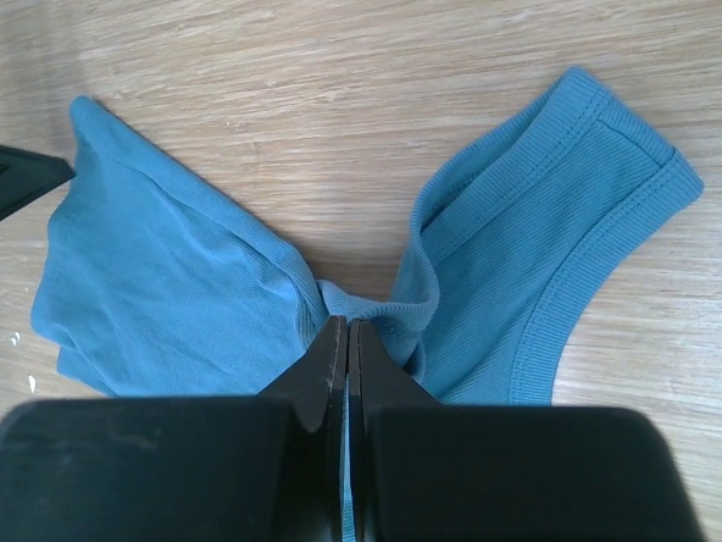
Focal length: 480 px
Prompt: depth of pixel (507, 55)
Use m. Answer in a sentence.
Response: Its depth is about 0.208 m.

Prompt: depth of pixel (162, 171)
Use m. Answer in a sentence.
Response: Its depth is about 0.298 m.

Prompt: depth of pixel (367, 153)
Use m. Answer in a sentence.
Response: Its depth is about 0.245 m.

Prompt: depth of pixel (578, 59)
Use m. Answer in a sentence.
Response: Its depth is about 0.196 m.

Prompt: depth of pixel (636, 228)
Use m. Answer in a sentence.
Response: Its depth is about 0.193 m.

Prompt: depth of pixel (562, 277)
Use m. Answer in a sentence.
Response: Its depth is about 0.208 m.

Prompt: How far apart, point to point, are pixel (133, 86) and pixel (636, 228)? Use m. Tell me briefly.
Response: About 0.300 m apart.

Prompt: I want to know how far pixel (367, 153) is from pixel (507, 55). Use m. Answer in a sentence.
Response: It's about 0.079 m.

